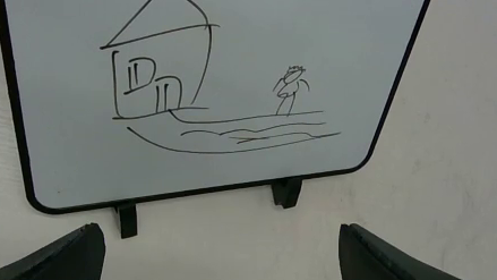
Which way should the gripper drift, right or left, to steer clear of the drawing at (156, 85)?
Right.
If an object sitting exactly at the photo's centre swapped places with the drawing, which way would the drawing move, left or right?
Right.
